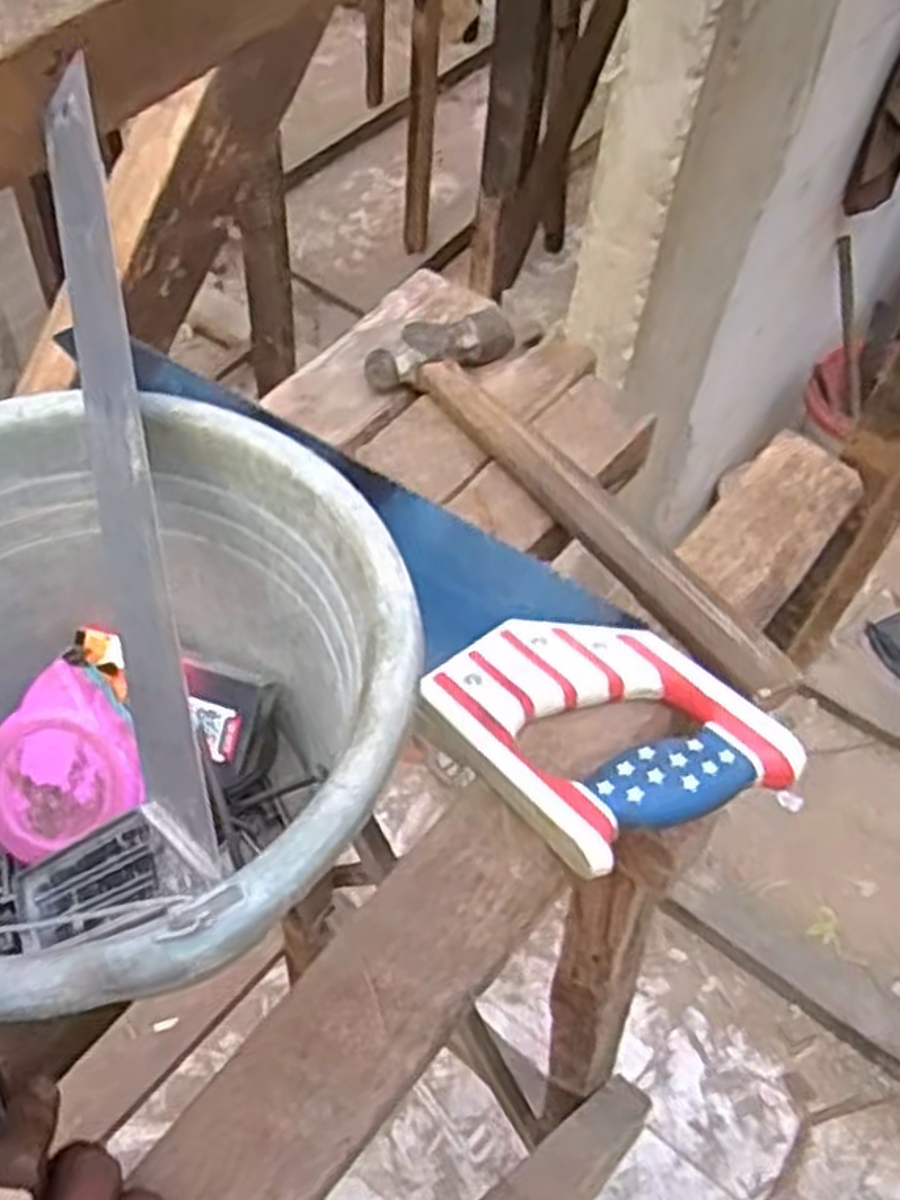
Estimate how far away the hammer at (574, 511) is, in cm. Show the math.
Opposite edges: (388, 344), (799, 683)
Real size across the view ≈ 29.8 cm
Size in the image = √((799 - 388)² + (683 - 344)²) = 533 px
Focal length ≈ 1040 px
Depth = focal length · real size / size in the image = 1040 · 29.8 / 533 = 58.1 cm
